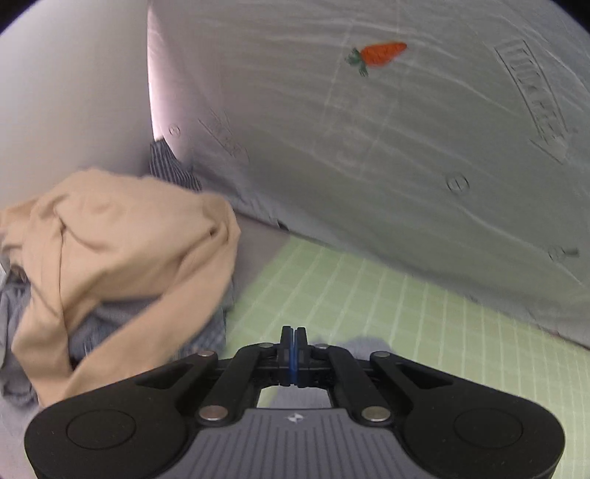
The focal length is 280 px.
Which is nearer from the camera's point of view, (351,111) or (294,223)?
(351,111)

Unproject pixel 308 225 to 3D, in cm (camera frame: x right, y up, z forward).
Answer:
(2.6, 7.7, 49.9)

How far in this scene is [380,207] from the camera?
0.390 m

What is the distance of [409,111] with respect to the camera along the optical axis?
10.29 inches

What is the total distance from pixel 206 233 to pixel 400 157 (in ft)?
0.844

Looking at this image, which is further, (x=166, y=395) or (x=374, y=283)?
(x=374, y=283)

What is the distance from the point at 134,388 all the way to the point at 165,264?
21.0cm

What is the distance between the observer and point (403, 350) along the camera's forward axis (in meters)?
0.328

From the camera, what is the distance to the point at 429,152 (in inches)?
11.20

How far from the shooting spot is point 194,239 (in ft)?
0.949

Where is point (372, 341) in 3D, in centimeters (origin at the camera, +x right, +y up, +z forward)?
(10.0, -9.4, 33.6)

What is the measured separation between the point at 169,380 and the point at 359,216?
399mm

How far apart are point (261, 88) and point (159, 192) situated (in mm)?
223

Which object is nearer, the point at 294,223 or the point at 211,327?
the point at 211,327

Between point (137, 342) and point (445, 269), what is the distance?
0.437 metres

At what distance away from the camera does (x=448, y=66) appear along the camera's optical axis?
7.69 inches

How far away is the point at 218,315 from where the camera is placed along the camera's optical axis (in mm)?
299

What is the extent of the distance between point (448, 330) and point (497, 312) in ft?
0.456

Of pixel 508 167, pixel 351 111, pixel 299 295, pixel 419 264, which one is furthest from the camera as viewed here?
pixel 419 264

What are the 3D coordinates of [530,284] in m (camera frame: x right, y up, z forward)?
(0.377, -0.026, 0.319)

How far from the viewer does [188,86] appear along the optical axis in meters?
0.421

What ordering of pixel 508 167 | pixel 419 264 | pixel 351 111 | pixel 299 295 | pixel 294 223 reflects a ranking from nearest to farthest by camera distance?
pixel 508 167
pixel 351 111
pixel 299 295
pixel 419 264
pixel 294 223

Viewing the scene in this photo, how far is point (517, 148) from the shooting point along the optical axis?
0.209m
